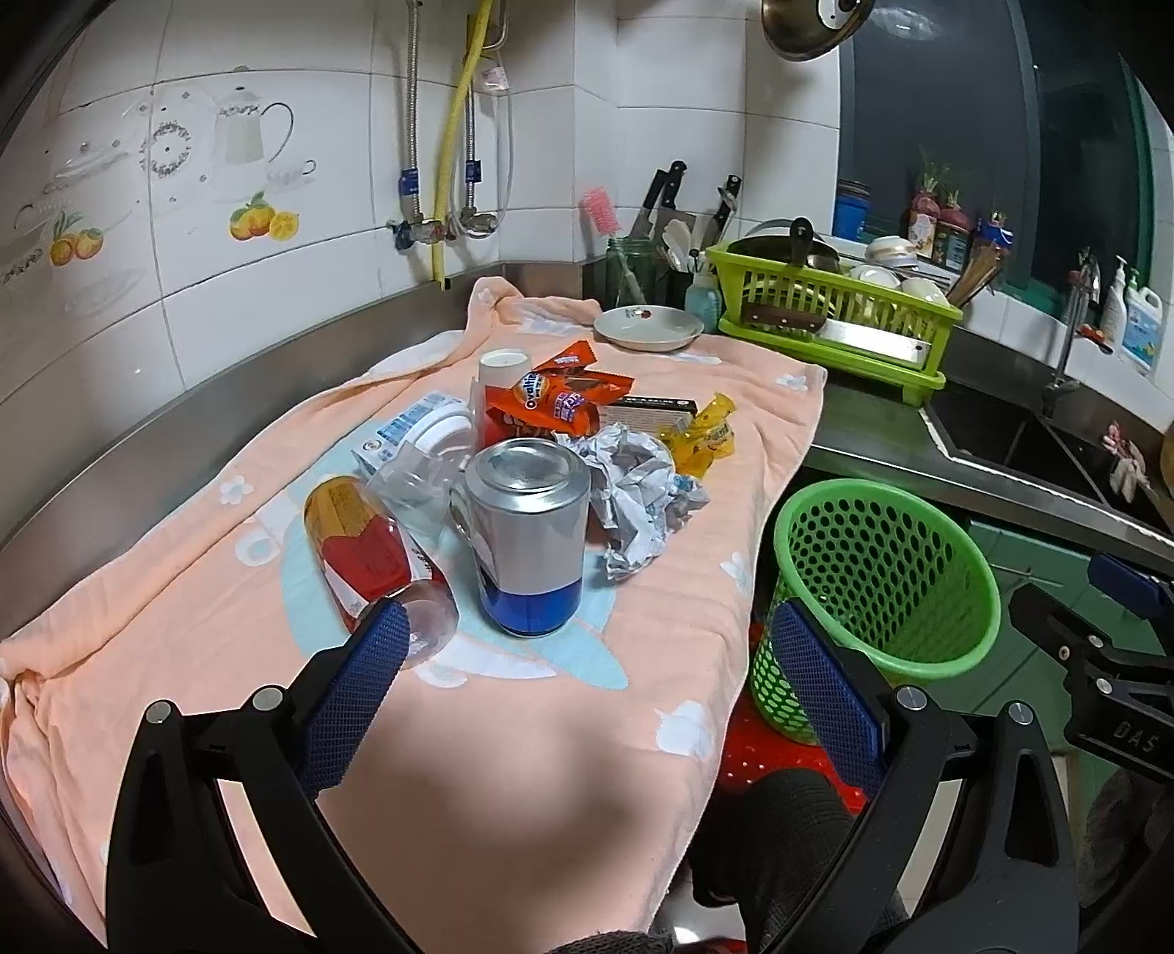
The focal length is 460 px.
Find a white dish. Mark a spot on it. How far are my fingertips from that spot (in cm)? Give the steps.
Where the fingertips would meet: pixel (589, 593), depth ≈ 13.1 cm
White dish: pixel (646, 327), depth ≈ 77.4 cm
Forward = object depth - fingertip depth = 77.4 - 13.1 = 64.3 cm
Right of the fingertips ≈ 10.0 cm
Down from the fingertips ≈ -29.6 cm
Total distance = √(forward² + right² + down²) = √(64.3² + 10.0² + (-29.6)²) = 71.5 cm
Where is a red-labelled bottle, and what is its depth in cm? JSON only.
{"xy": [360, 547], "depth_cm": 24.3}
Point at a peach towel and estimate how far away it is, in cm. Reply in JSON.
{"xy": [514, 734], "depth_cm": 21.8}
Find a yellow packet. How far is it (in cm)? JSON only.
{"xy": [705, 441], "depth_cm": 39.2}
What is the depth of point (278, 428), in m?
0.423
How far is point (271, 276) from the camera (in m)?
0.398
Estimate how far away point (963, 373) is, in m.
0.737
